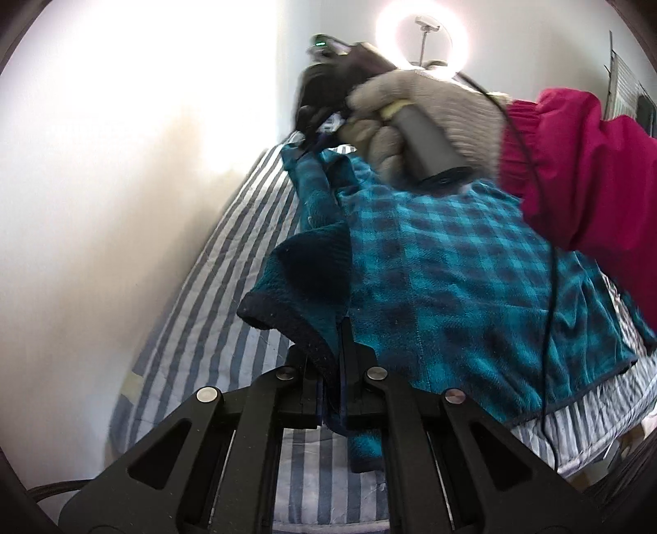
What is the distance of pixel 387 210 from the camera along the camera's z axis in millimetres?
406

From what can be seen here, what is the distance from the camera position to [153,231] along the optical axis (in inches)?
11.03

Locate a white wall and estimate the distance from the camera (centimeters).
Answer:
(124, 165), 20.5 centimeters

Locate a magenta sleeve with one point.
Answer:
[575,173]

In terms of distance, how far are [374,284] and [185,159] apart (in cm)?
33.5

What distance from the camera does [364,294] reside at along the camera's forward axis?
0.916 feet

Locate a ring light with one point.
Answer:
(423, 42)

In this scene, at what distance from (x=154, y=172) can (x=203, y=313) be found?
0.650 feet

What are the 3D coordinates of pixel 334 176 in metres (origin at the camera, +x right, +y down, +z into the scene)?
(0.011, -0.160, 0.454)

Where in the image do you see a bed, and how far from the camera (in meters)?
[229,263], 0.324 meters

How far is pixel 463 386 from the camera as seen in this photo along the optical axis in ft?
0.625

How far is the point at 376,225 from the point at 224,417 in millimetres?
343

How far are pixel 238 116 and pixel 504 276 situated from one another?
0.598 metres

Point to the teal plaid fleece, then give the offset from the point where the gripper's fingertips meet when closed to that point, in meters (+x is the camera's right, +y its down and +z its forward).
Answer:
(472, 288), offset (0.179, -0.002, 0.150)

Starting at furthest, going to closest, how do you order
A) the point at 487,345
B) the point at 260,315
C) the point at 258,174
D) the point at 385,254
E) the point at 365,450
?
the point at 258,174 > the point at 385,254 > the point at 487,345 > the point at 365,450 > the point at 260,315

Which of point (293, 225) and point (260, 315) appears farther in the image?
point (293, 225)

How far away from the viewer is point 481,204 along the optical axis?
443mm

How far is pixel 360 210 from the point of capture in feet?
1.327

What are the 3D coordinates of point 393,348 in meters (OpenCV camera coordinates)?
(0.062, 0.082, 0.228)

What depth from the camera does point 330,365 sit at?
0.084m

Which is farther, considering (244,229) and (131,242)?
(244,229)

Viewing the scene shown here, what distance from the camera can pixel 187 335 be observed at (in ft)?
0.799
